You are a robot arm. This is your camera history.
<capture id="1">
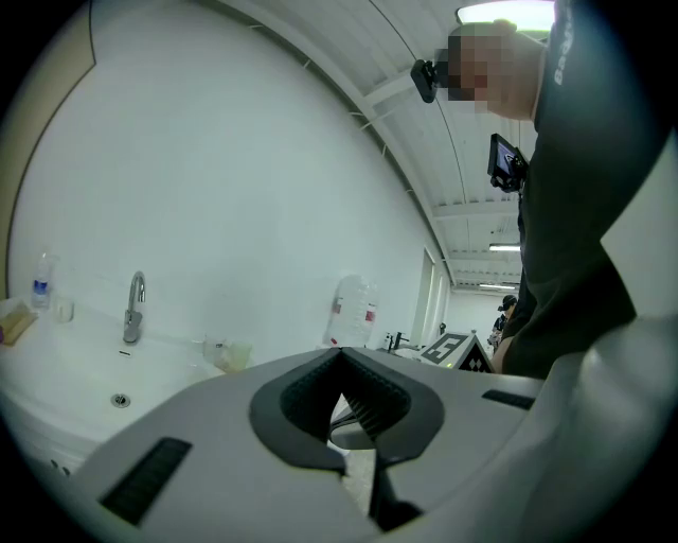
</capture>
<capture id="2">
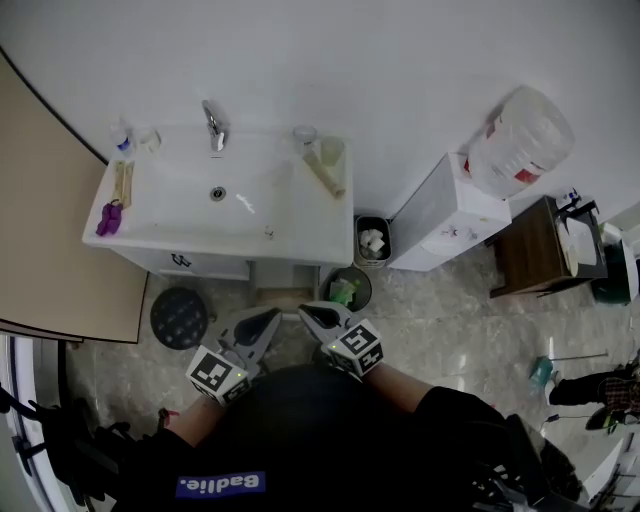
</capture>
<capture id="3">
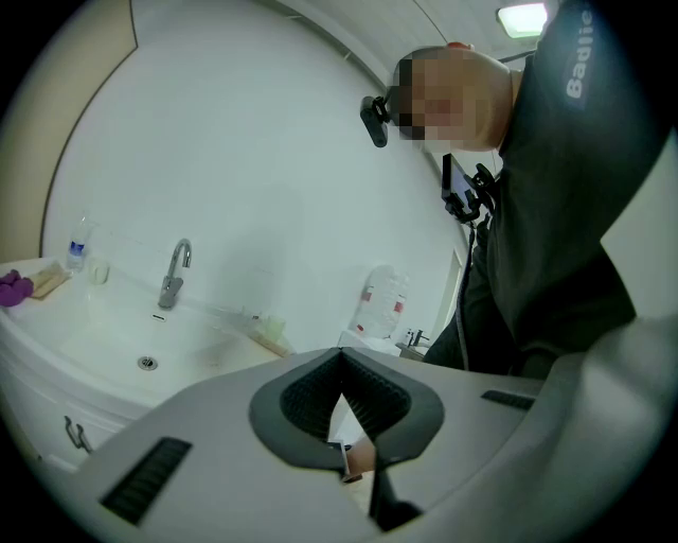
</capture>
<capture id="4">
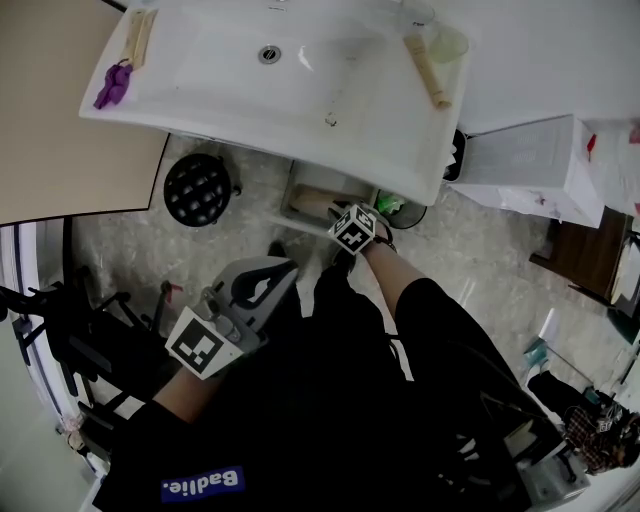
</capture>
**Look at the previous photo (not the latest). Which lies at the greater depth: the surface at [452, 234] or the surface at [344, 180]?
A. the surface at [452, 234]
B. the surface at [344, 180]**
A

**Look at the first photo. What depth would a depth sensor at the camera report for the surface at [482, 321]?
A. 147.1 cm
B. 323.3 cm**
B

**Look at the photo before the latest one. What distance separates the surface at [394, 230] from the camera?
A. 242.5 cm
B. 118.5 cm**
B

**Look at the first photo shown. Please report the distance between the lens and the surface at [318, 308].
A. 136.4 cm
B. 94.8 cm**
B

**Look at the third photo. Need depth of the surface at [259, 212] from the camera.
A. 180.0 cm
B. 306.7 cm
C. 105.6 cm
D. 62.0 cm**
D

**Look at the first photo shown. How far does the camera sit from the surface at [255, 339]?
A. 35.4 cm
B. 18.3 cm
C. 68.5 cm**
C

